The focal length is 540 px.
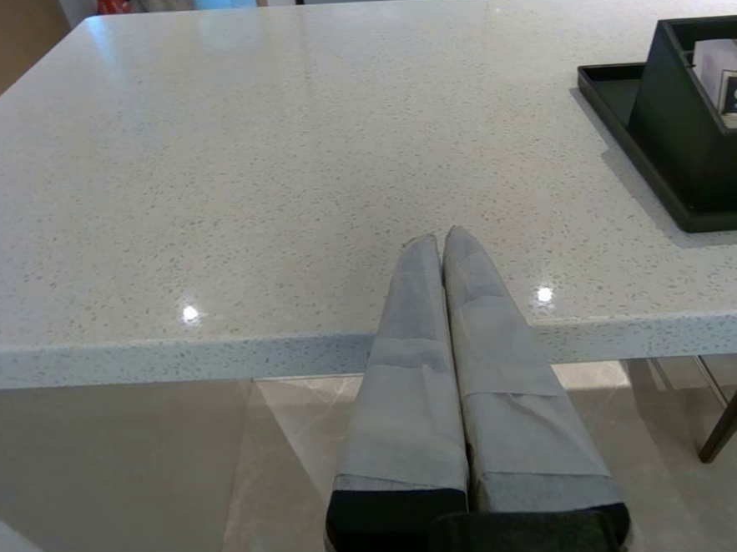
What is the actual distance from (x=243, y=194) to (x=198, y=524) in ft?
2.47

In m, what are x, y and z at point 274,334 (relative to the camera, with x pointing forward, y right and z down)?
(0.318, -0.055, 0.034)

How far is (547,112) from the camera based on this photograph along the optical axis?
499 millimetres

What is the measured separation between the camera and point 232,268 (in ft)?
1.19

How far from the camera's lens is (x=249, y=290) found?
346 mm

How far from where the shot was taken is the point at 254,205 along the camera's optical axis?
0.41 m

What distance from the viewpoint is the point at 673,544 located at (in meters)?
1.05

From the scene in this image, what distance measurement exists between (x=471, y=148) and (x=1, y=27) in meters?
2.42

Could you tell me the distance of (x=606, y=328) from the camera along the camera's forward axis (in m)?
0.31

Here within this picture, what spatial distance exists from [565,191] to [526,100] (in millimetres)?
156

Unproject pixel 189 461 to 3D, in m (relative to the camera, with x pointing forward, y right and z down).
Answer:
(0.920, -0.302, 0.313)

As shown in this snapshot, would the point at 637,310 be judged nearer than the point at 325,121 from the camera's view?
Yes

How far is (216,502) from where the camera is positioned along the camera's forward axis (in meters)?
1.06

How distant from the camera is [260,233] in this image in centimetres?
38.9

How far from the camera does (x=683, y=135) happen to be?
1.214ft

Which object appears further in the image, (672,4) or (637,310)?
(672,4)

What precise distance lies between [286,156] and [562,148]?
233 mm

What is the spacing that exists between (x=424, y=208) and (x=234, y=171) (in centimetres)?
16.4

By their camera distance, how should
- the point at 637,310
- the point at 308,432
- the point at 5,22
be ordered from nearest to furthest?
the point at 637,310 < the point at 308,432 < the point at 5,22

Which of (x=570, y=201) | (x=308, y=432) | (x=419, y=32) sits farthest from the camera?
(x=308, y=432)

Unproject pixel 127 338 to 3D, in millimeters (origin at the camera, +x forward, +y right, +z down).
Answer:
(325, -142, 37)

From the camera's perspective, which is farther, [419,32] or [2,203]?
[419,32]

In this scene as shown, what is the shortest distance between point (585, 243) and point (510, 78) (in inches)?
10.52
